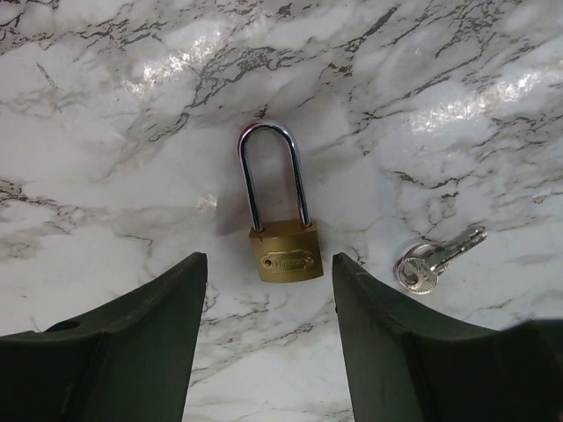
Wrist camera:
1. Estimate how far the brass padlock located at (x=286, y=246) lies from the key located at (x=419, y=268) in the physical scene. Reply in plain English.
approx 0.064 m
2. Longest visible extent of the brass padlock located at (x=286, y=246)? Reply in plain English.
I make the brass padlock located at (x=286, y=246) about 0.072 m.
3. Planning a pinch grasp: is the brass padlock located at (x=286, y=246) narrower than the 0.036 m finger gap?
yes
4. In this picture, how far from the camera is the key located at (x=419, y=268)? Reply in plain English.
The key located at (x=419, y=268) sits about 0.161 m away.
